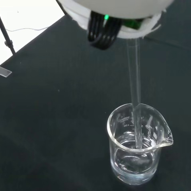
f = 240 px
Is it the spot at [21, 14] or the rod at [134, 91] that's farther from the camera? The spot at [21, 14].
The spot at [185, 129] is how far from the camera? Answer in mm. Approx. 388 millimetres.
Who's closer to the camera, the spot at [59, 151] or the spot at [9, 65]? The spot at [59, 151].
The spot at [21, 21] or the spot at [174, 183]: which one is farther away from the camera? The spot at [21, 21].
Let me know the depth of the spot at [165, 143]. Answer in mm. Approx. 271 millimetres.
